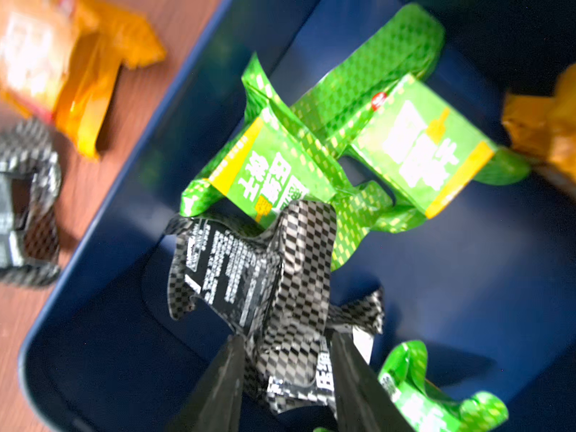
The distance from the gripper fingertips to the black cookie packet at [262, 278] is what (mm)? Roughly is fine. Just the number.
31
Tell me the gap between the fingertips and the green packet at [430, 410]. Use mm. Roughly is fine. Just the number.
76
